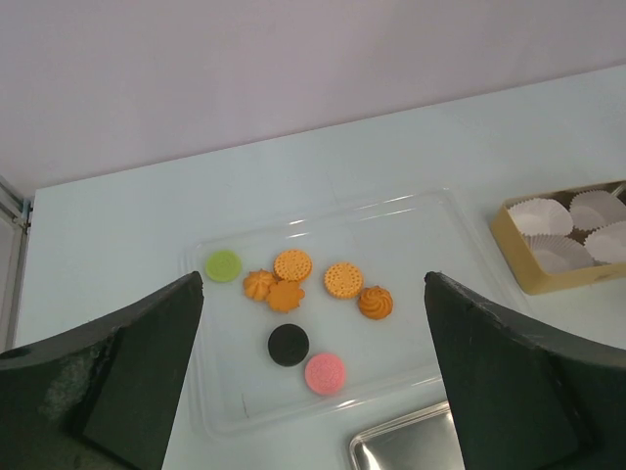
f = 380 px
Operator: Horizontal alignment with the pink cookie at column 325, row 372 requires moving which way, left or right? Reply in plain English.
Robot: With respect to the fingers, the pink cookie at column 325, row 372 is located on the right.
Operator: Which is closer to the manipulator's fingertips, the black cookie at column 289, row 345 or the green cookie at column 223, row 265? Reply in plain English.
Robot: Of the black cookie at column 289, row 345 and the green cookie at column 223, row 265, the fingers are closer to the black cookie.
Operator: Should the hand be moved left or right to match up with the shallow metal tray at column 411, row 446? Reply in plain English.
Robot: The lateral correction needed for the shallow metal tray at column 411, row 446 is to the right.
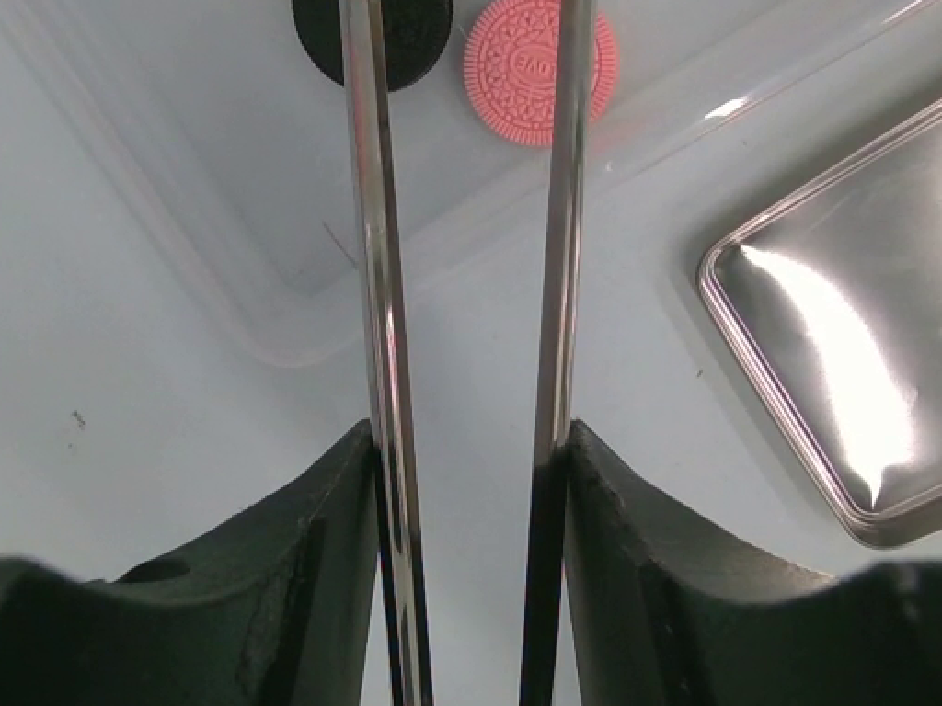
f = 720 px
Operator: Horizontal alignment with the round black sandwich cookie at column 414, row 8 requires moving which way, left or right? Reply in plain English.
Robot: With respect to the fingers, the round black sandwich cookie at column 414, row 8 is located on the left.
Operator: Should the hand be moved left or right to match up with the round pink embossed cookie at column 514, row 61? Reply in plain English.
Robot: The lateral correction needed for the round pink embossed cookie at column 514, row 61 is to the right.
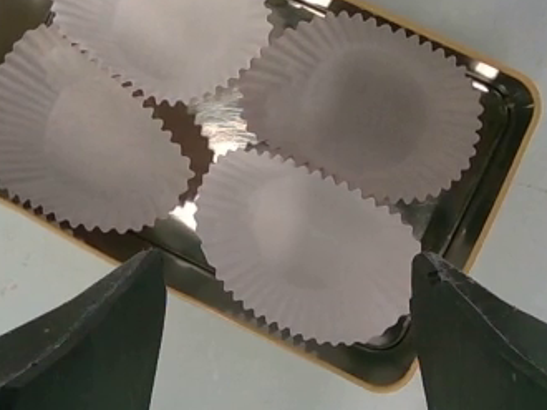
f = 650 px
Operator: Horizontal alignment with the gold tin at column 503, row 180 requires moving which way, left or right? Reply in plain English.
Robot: With respect to the fingers, the gold tin at column 503, row 180 is located on the right.
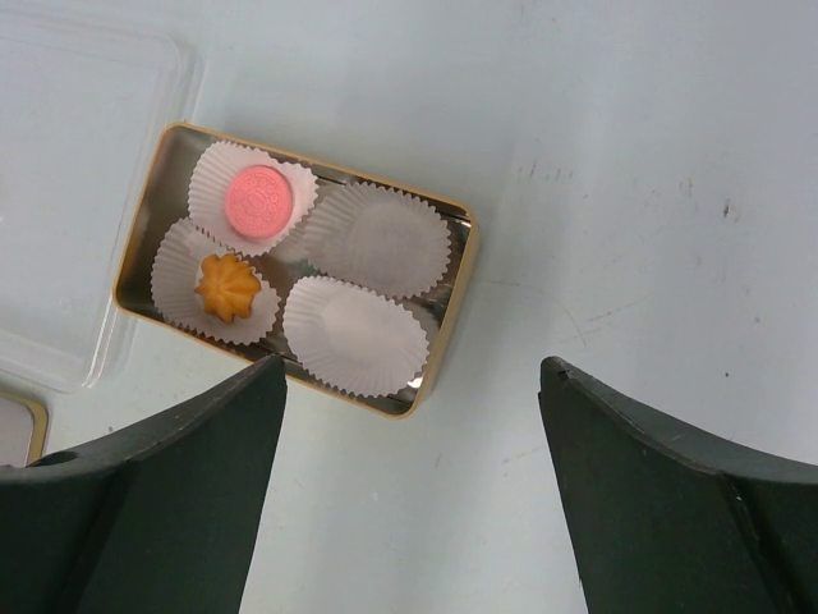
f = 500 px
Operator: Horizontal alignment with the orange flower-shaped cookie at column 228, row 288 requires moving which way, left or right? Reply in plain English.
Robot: With respect to the fingers, the orange flower-shaped cookie at column 228, row 288 is located on the left.
